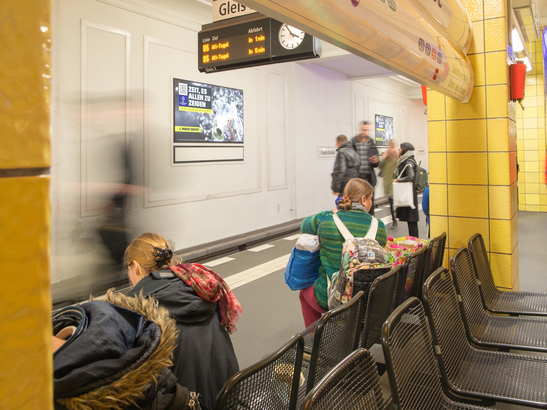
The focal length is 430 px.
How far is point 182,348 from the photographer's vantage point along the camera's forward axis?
65.3 inches

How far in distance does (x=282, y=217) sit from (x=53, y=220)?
14.0 feet

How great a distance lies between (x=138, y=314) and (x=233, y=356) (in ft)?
2.17

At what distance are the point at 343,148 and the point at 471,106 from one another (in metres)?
3.10

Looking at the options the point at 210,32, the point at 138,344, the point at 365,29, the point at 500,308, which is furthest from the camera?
the point at 210,32

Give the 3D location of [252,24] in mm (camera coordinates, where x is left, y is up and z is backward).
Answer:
(199, 1707, -4056)

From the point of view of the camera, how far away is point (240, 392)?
114 cm

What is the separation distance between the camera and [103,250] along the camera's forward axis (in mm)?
3442

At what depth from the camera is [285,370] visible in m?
1.34

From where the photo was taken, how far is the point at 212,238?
20.7ft

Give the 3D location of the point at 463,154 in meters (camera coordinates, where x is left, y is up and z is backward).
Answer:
(-1.41, 0.38, -3.15)

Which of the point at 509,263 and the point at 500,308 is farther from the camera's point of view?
the point at 509,263

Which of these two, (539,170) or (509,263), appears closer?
(509,263)

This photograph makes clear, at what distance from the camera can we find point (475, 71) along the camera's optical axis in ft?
10.2

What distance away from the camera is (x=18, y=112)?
288mm

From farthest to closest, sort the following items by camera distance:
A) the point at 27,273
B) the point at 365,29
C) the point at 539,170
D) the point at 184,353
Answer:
the point at 539,170, the point at 184,353, the point at 365,29, the point at 27,273

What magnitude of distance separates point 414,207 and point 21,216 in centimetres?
576

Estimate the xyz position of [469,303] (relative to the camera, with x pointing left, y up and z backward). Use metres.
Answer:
(-1.08, -0.54, -2.33)

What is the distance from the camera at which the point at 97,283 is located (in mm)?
3662

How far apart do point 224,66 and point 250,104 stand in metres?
2.68

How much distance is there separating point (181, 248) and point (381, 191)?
7.00 metres

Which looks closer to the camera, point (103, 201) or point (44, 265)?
point (44, 265)

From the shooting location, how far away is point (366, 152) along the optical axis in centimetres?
639
